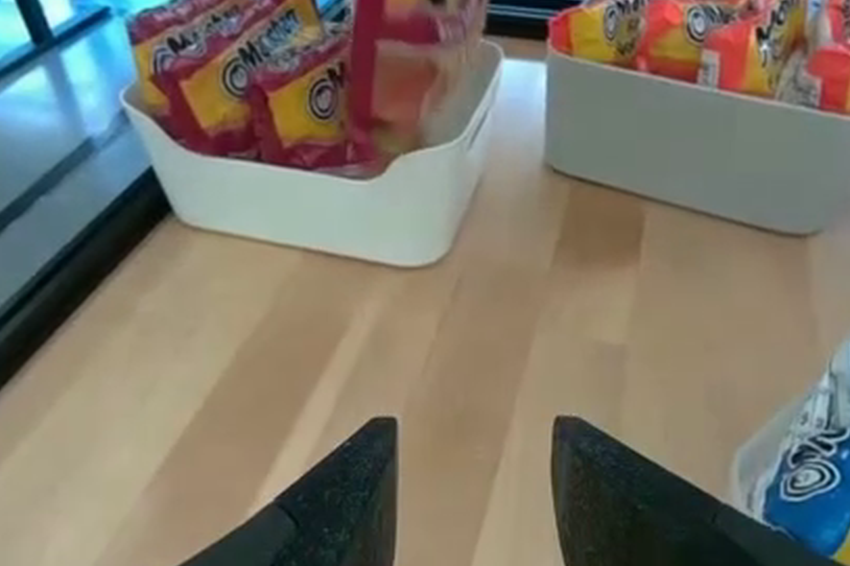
Is the red Maruchan packet at column 201, row 80 leftward or rightward of the gripper? Return JSON.

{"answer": "left"}

Would a 600 millimetres advance of the TCP along its approach vector fall short of the red Maruchan packet at column 201, row 80? Return JSON.

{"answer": false}

